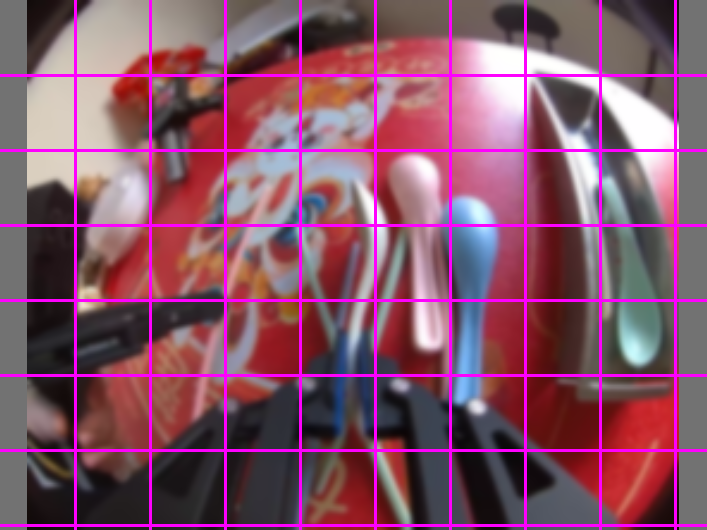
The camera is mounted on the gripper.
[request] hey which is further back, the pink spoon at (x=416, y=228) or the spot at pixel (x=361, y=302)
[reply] the pink spoon at (x=416, y=228)
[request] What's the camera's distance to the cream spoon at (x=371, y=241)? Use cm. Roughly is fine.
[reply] 12 centimetres
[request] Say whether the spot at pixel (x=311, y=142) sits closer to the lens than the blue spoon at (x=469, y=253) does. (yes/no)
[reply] no
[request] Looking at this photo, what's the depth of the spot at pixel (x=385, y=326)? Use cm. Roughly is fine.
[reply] 15 centimetres
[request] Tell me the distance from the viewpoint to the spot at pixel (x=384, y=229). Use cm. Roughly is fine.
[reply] 13 centimetres
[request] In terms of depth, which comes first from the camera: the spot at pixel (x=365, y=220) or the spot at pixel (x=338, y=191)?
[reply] the spot at pixel (x=365, y=220)
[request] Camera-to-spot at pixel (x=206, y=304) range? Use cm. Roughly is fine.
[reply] 14 centimetres
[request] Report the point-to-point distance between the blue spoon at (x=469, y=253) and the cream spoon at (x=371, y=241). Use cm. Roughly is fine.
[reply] 6 centimetres
